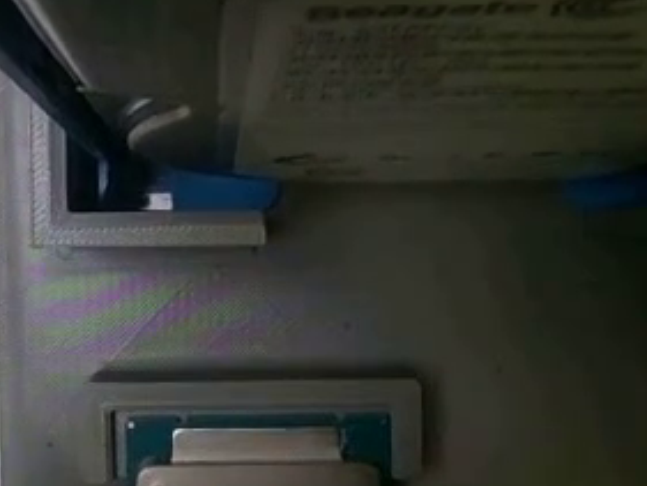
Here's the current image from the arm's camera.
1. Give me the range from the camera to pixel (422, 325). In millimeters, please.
roughly 168 millimeters
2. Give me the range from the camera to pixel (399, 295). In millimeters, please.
roughly 168 millimeters
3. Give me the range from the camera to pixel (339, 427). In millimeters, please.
roughly 157 millimeters
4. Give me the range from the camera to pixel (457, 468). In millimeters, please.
roughly 170 millimeters
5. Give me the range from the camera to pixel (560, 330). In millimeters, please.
roughly 171 millimeters
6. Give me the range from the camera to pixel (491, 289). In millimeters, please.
roughly 170 millimeters
